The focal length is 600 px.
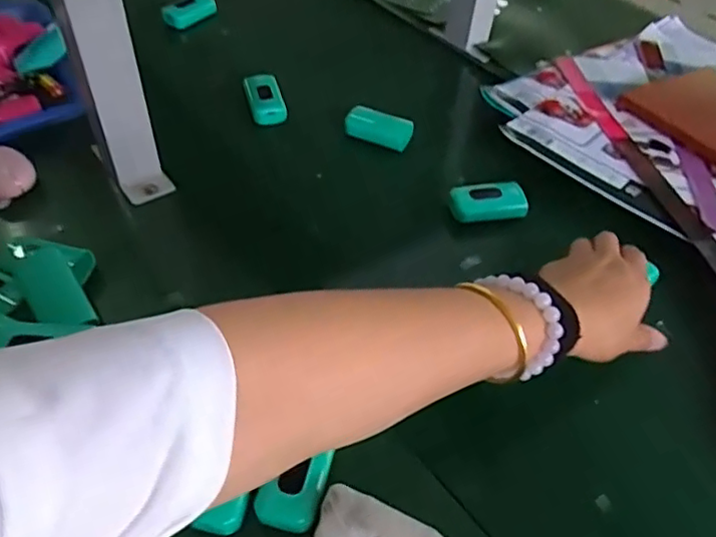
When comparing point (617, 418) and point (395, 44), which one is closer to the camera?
point (617, 418)

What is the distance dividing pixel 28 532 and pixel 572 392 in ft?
1.221

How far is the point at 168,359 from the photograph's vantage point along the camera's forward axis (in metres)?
0.216

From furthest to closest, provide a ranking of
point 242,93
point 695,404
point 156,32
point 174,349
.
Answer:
point 156,32 → point 242,93 → point 695,404 → point 174,349

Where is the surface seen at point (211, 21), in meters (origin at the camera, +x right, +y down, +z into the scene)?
(-0.190, -0.320, 0.779)

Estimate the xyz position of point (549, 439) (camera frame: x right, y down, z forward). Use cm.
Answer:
(14.2, 12.8, 44.8)

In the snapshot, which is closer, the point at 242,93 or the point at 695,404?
the point at 695,404

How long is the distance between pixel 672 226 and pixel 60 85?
23.60 inches

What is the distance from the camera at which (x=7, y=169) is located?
51.6cm

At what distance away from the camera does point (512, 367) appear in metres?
0.334

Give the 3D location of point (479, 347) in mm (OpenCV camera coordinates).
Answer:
(63, 41, 311)

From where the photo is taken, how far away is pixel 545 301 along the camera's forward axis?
1.103ft

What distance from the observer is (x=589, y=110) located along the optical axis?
2.108 ft

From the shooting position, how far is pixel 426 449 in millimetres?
458

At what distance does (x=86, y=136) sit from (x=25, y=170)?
6.7 centimetres

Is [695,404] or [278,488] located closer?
[278,488]

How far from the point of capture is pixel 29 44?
63.8 cm

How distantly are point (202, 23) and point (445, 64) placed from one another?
0.320 m

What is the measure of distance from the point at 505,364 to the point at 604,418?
6.22 inches

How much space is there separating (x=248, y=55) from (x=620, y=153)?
475 millimetres

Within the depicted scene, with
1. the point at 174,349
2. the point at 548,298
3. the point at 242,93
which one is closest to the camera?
the point at 174,349

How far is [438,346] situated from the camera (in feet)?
0.970

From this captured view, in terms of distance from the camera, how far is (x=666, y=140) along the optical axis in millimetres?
614
